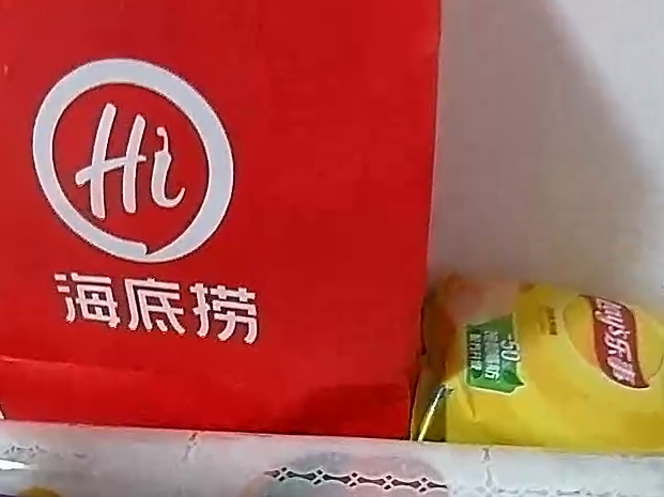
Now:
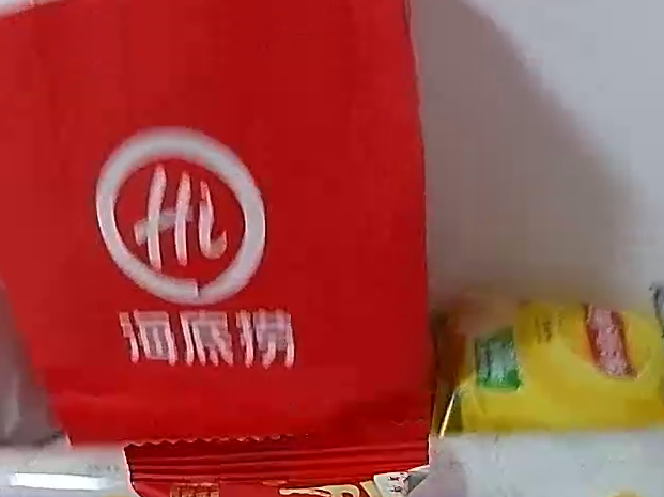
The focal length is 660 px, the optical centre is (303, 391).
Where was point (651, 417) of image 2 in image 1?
[660, 439]
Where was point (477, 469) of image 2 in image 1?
[461, 488]
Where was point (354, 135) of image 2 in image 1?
[354, 76]
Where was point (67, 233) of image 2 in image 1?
out of view
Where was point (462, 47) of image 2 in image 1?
out of view
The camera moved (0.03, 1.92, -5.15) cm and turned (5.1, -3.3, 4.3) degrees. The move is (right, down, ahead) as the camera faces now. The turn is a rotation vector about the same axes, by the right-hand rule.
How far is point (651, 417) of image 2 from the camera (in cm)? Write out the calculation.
Same point in image 1: (660, 439)
Lens distortion: too large to triangulate
Depth ≈ 32.4 cm
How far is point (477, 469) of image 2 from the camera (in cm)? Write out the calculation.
Same point in image 1: (461, 488)
Lens distortion: small
With the camera's turn undone = (461, 488) rotated by (-5.1, 3.3, -4.3) degrees = (514, 537)
Shift in y = 537 - 469 = 68 px
Pixels from centre = 537 - 391 = 146 px
Depth = (focal length × move down - pixels from centre × move ahead) / shift = (660 × 1.92 - 146 × (-5.15)) / 68 = (1267.2 - (-751.9)) / 68 = 2019.1 / 68 = 29.7 cm
